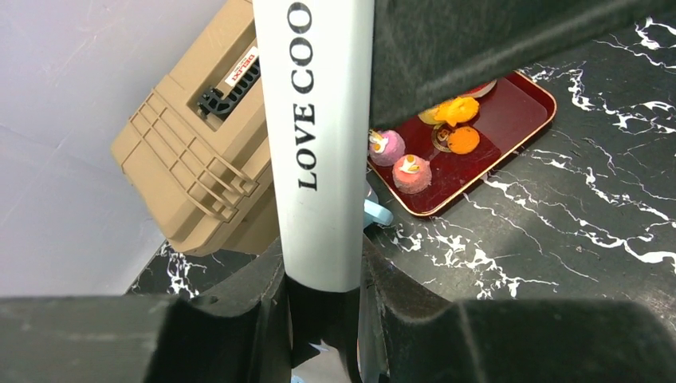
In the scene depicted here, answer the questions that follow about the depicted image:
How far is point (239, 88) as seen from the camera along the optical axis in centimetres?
40.7

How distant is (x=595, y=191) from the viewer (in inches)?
16.16

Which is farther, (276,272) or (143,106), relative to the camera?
(143,106)

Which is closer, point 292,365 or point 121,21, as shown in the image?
point 292,365

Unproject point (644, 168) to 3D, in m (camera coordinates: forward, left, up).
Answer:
(0.398, -0.366, 0.030)

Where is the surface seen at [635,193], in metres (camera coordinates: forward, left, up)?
(0.394, -0.352, 0.002)

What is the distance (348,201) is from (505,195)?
43.4 cm

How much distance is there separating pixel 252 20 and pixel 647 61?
0.50 meters

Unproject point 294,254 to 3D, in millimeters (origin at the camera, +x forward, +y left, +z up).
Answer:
(91, 10, -16)

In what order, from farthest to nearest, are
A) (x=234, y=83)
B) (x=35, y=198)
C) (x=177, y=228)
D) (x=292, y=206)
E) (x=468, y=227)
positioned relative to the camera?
(x=35, y=198) > (x=468, y=227) > (x=234, y=83) > (x=177, y=228) > (x=292, y=206)

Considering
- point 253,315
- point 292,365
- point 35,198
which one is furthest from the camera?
point 35,198

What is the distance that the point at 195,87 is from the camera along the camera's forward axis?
43.7 centimetres

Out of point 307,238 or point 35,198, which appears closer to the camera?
point 307,238

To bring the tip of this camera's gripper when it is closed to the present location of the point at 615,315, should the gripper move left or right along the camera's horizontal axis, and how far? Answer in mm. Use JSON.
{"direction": "right", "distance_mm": 30}

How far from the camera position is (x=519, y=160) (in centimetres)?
45.8

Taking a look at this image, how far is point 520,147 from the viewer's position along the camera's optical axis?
0.46m

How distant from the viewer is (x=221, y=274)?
1.968 feet

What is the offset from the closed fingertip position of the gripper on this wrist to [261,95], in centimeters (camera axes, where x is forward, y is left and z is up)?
(23.3, 7.6, 12.8)

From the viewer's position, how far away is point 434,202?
48.3 centimetres

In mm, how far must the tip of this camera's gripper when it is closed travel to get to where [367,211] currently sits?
269

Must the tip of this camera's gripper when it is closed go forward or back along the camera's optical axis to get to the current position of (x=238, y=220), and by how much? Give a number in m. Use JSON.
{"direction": "forward", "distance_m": 0.266}

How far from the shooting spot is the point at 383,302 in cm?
7.3

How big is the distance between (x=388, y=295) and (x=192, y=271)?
2.045 ft

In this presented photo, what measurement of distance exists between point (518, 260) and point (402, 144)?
0.22 metres

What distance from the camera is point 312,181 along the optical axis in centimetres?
7.6

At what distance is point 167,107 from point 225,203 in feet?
0.55

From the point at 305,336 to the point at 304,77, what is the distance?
8.0cm
